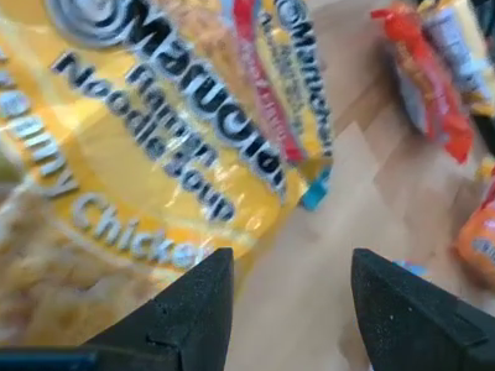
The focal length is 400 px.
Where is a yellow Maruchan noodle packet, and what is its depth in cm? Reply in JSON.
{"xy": [447, 12], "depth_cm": 34.8}
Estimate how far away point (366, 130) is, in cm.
31.7
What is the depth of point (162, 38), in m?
0.118
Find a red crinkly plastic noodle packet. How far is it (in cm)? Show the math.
Pixel: (439, 116)
Edge pixels: (395, 4), (455, 160)
Span in the image = sqrt((455 - 395)^2 + (160 - 4)^2) = 167 px
True span ≈ 13.8 cm
Depth = focal length * true span / span in the image = 400 * 13.8 / 167 = 33.1 cm
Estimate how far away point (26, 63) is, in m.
0.098
